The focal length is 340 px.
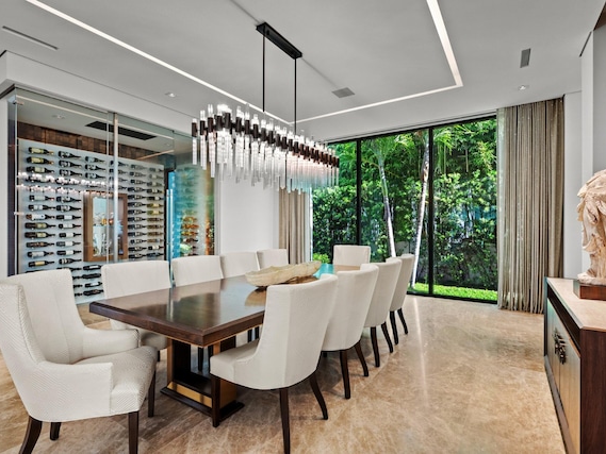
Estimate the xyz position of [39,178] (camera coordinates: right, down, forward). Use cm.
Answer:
(-306, -57, 402)

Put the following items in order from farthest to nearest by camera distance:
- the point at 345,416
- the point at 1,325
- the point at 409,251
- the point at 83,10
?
the point at 409,251
the point at 83,10
the point at 345,416
the point at 1,325

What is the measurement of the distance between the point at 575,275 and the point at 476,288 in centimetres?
132

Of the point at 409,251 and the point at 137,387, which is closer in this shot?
the point at 137,387

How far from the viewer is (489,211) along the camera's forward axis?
5.07m

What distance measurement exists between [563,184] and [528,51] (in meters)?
2.00

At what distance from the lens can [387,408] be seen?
220 centimetres

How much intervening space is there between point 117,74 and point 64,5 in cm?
119

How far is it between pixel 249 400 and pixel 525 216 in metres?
4.29

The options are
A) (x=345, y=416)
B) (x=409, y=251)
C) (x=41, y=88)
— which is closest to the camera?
(x=345, y=416)

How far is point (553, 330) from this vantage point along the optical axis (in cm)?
236

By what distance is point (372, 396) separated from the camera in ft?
7.78

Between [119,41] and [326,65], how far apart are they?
194 cm

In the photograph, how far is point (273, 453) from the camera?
178 cm

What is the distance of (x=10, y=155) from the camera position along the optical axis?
3771mm

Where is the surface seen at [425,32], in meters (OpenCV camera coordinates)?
(1.05, -1.67, 2.86)

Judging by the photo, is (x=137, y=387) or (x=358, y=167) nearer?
(x=137, y=387)

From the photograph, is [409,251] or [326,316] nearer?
[326,316]

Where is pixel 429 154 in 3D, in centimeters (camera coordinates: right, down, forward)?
(210, -120, 550)

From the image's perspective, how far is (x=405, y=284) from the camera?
11.2ft

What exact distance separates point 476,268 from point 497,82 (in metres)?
2.73

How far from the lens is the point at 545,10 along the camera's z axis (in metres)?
2.53

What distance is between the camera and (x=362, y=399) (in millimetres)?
2330
